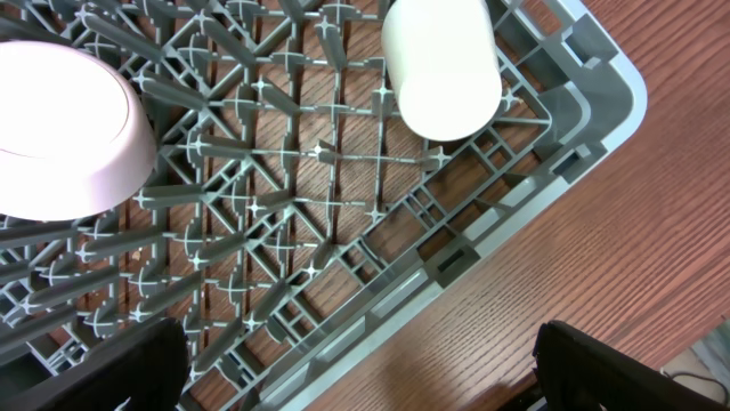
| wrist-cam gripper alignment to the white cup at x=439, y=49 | right 4.1 centimetres, then up 6.4 centimetres |
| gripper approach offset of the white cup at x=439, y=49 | 14.5 centimetres |
